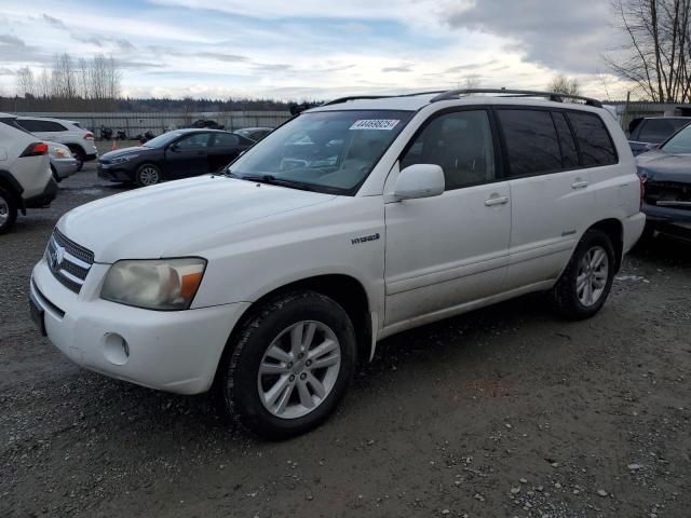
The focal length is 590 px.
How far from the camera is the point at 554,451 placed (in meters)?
2.98

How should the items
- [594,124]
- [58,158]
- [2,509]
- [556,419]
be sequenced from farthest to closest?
[58,158] > [594,124] > [556,419] > [2,509]

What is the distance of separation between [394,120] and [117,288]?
75.1 inches

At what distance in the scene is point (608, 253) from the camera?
15.9ft

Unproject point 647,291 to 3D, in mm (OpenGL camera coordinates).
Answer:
(2961, -323, -5746)

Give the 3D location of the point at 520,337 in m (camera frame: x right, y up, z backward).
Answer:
(1.35, -0.60, -4.50)

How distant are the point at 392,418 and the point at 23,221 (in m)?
8.21

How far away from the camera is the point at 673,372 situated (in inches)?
155

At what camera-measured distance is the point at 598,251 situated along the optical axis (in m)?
4.78

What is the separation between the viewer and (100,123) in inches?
1545

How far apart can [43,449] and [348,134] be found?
97.4 inches

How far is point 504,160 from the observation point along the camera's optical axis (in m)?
3.96

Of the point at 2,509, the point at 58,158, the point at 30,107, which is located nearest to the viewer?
the point at 2,509

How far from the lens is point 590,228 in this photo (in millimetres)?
4629

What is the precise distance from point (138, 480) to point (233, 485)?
0.45 meters

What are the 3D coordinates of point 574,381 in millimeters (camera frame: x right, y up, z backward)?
(1482, -792, -3783)

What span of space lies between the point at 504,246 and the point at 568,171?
0.96m

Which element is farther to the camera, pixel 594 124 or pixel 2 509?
pixel 594 124

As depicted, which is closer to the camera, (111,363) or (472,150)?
(111,363)

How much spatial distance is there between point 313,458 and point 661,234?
5.35 meters

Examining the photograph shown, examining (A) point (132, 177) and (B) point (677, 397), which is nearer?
(B) point (677, 397)

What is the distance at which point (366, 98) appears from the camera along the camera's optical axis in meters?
4.26

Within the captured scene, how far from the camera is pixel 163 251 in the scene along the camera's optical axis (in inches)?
105
